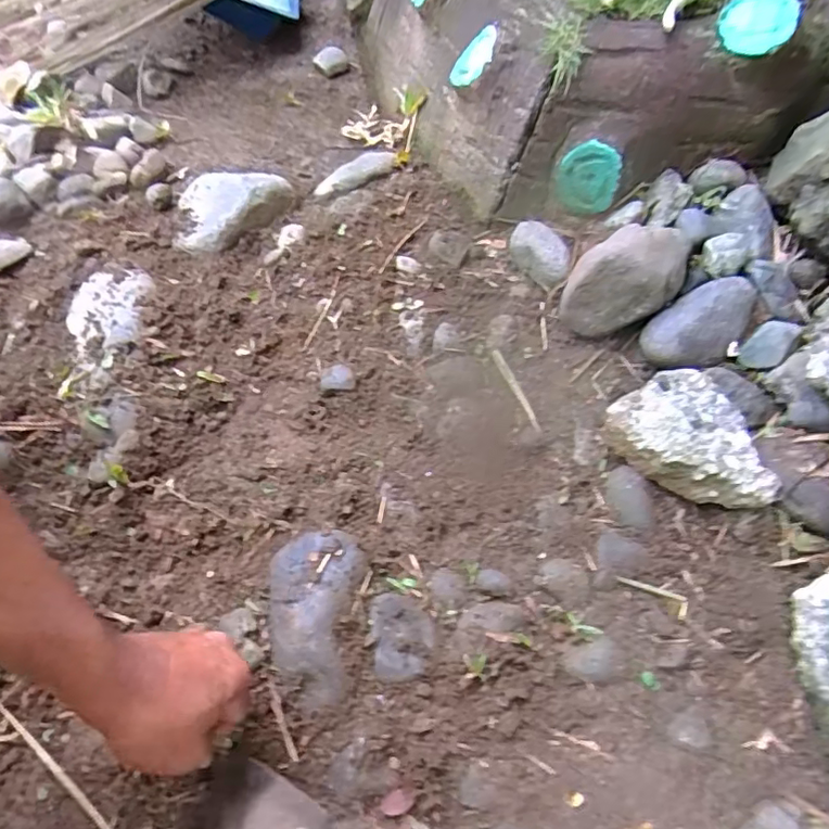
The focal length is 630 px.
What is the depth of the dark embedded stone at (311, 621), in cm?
48.2
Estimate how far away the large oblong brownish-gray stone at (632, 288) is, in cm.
62.5
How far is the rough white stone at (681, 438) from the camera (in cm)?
55.6
